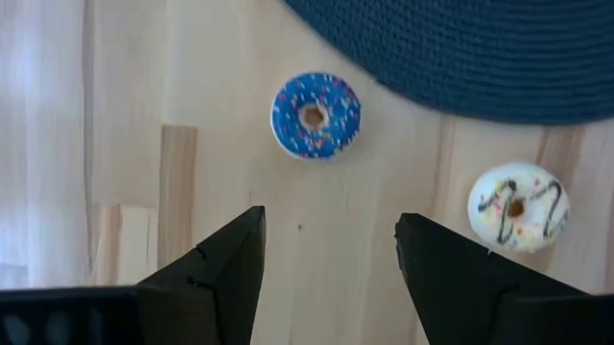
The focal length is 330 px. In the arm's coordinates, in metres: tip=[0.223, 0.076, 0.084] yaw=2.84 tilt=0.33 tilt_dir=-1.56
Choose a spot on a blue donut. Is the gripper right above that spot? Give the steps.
Blue donut: at (316, 106)
Spot straight below the gripper: (337, 193)
Error right in the picture ≈ -0.011 m
Error up in the picture ≈ 0.049 m
Picture right, in the arm's axes = (cos(yaw), sin(yaw)) = (cos(2.84), sin(2.84)) = (-0.955, 0.297)
Picture up, in the arm's axes = (-sin(yaw), cos(yaw)) = (-0.297, -0.955)
Move = error right × picture right + error up × picture up = -0.011 × (-0.955, 0.297) + 0.049 × (-0.297, -0.955) = (-0.004, -0.050) m
New position = tip + move = (0.223, 0.076) + (-0.004, -0.050) = (0.219, 0.026) m
Distance to move = √((-0.004)² + (-0.050)²) = 0.050 m
Lined up (within 0.02 m)? 0.050 ≥ 0.02, so no
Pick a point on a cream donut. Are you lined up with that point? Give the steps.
Cream donut: at (517, 209)
Spot straight below the gripper: (337, 193)
Error right in the picture ≈ 0.096 m
Error up in the picture ≈ -0.006 m
Picture right, in the arm's axes = (cos(yaw), sin(yaw)) = (cos(2.84), sin(2.84)) = (-0.955, 0.297)
Picture up, in the arm's axes = (-sin(yaw), cos(yaw)) = (-0.297, -0.955)
Move = error right × picture right + error up × picture up = 0.096 × (-0.955, 0.297) + (-0.006) × (-0.297, -0.955) = (-0.090, 0.034) m
New position = tip + move = (0.223, 0.076) + (-0.090, 0.034) = (0.133, 0.110) m
Distance to move = √((-0.090)² + 0.034²) = 0.096 m
Lined up (within 0.02 m)? 0.096 ≥ 0.02, so no
